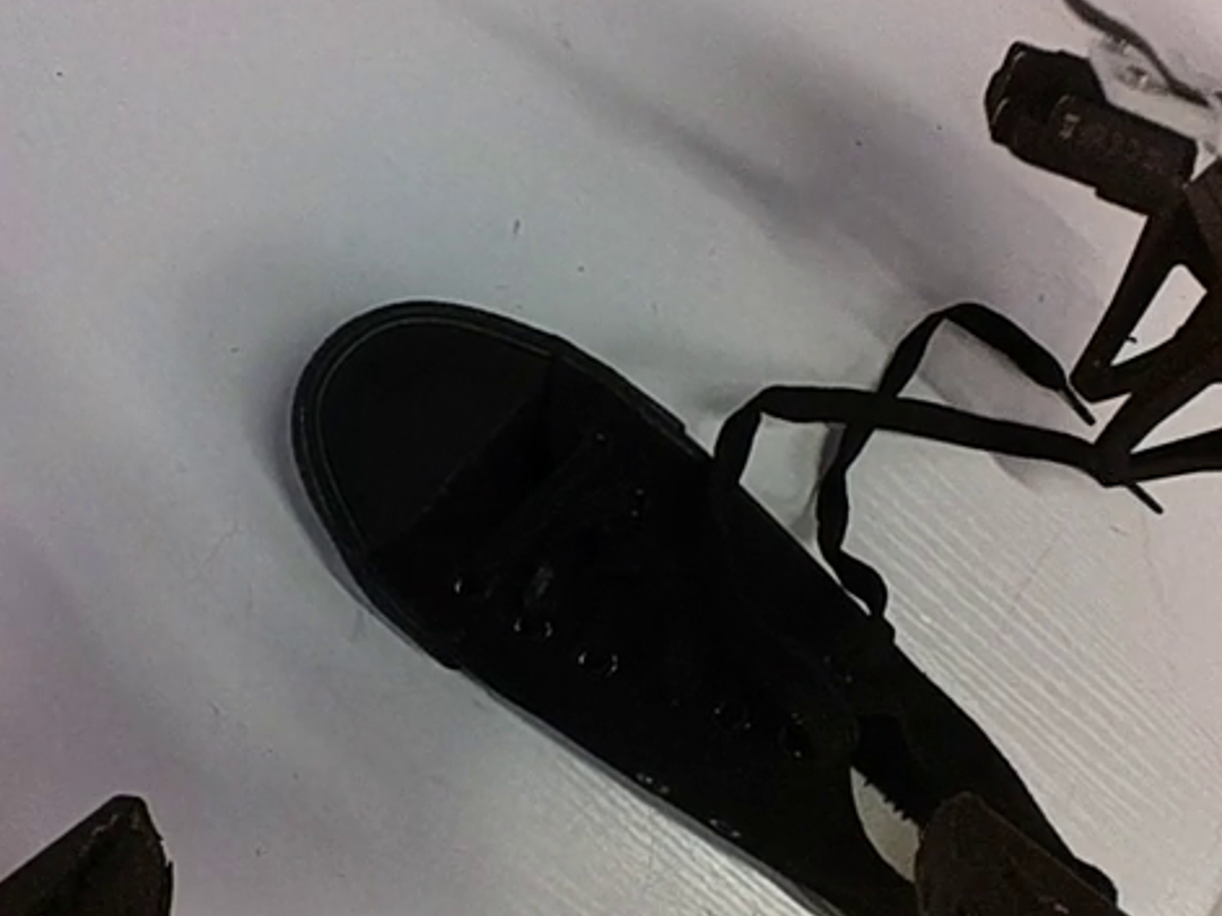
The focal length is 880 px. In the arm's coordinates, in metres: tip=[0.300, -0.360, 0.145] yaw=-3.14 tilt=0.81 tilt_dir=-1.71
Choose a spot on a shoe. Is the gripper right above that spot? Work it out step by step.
Shoe: at (530, 517)
Spot straight below the gripper: (480, 773)
Offset right in the picture ≈ 0.007 m
Offset up in the picture ≈ 0.061 m
Picture right, in the arm's axes = (cos(yaw), sin(yaw)) = (cos(-3.14), sin(-3.14)) = (-1.000, -0.002)
Picture up, in the arm's axes = (-sin(yaw), cos(yaw)) = (0.002, -1.000)
Move = offset right × picture right + offset up × picture up = 0.007 × (-1.000, -0.002) + 0.061 × (0.002, -1.000) = (-0.007, -0.061) m
Target = tip + move = (0.300, -0.360) + (-0.007, -0.061) = (0.293, -0.421) m
Length of the move = √((-0.007)² + (-0.061)²) = 0.061 m
Lined up (within 0.02 m)? 0.061 ≥ 0.02, so no
